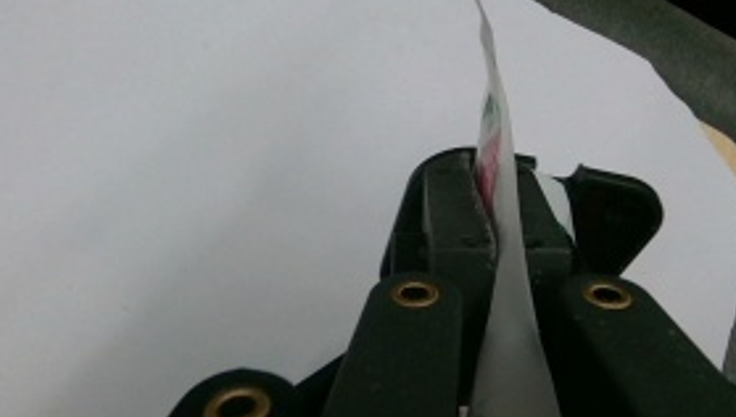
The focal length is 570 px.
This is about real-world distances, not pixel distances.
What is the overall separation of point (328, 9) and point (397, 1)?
0.160ft

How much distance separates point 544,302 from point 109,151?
11.09 inches

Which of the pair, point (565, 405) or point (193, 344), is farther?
point (193, 344)

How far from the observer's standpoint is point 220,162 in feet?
1.037

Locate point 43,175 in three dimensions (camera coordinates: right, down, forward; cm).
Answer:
(-16.0, -1.7, 30.0)

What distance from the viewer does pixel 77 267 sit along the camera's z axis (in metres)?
0.283

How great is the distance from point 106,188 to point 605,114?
29.9cm

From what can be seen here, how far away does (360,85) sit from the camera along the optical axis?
1.149ft

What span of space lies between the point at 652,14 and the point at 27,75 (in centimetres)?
143.6

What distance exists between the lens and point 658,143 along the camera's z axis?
359 mm

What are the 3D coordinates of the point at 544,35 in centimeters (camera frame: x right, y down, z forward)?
(12.5, -12.2, 38.8)

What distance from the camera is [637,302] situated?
0.069 meters

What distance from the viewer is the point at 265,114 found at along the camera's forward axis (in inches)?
13.08

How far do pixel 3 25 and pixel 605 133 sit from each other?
364 millimetres

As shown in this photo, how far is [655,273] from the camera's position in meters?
0.317

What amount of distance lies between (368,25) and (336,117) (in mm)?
78

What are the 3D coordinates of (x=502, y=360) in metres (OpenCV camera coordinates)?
(0.018, 0.020, 0.077)

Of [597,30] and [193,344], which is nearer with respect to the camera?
[193,344]

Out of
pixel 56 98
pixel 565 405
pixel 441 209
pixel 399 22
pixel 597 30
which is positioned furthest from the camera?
pixel 597 30

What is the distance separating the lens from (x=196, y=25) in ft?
1.160

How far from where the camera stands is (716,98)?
1265 mm

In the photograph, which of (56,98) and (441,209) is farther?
(56,98)

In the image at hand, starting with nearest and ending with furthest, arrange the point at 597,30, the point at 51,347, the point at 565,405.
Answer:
the point at 565,405 < the point at 51,347 < the point at 597,30
